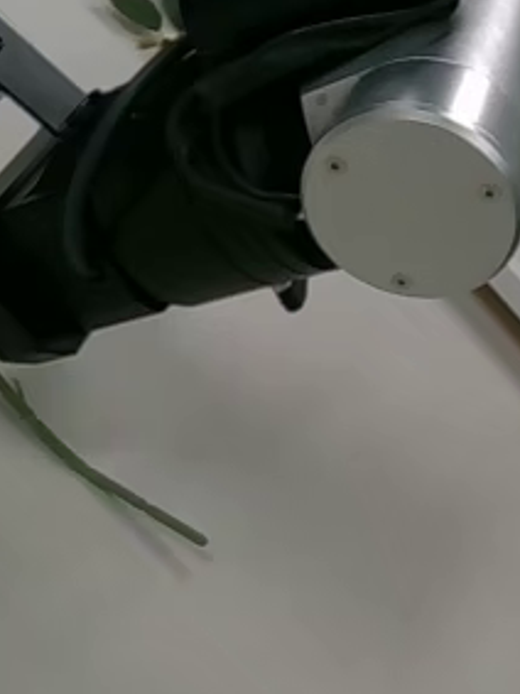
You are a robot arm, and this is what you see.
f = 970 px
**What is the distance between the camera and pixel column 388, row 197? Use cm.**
28.7

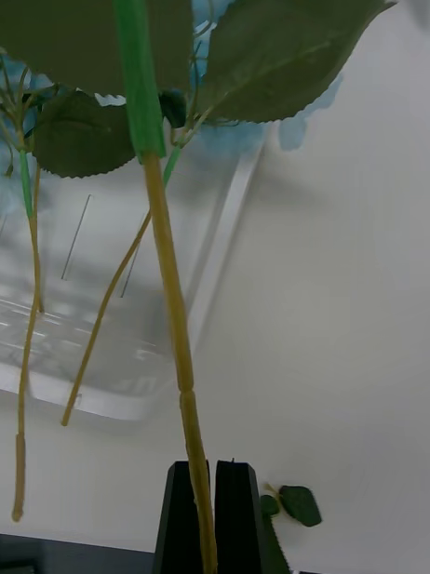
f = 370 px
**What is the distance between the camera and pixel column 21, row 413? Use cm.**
31.0

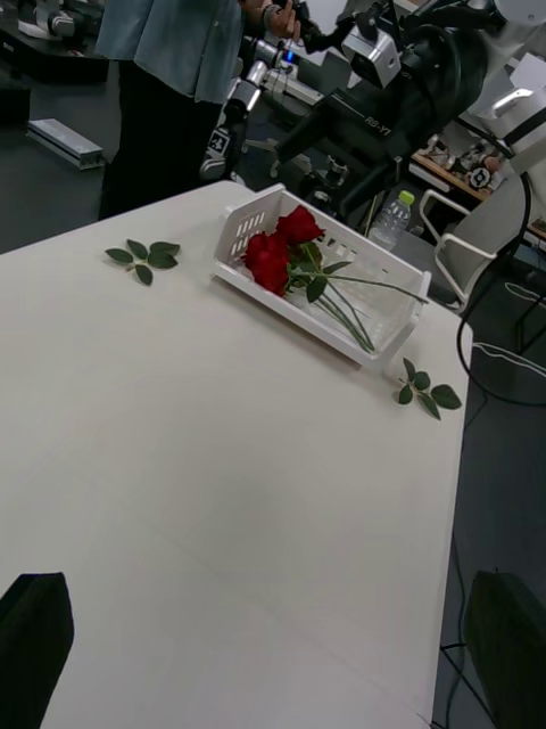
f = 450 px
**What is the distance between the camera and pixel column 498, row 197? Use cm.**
195.5

